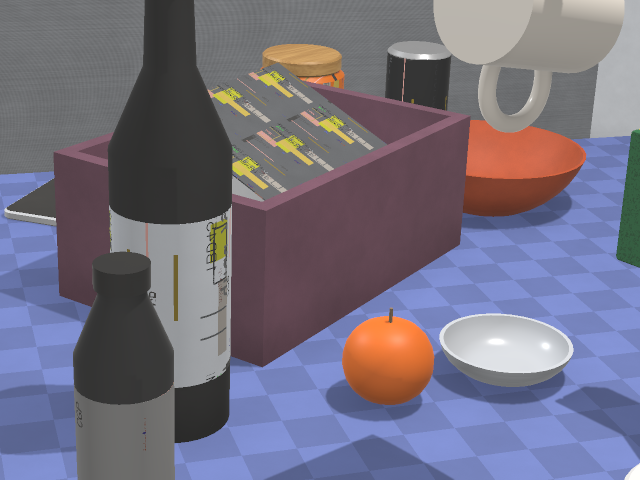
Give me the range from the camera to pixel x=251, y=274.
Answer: 0.908 meters
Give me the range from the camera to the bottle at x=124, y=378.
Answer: 0.662 meters
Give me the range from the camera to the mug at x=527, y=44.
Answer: 0.671 meters
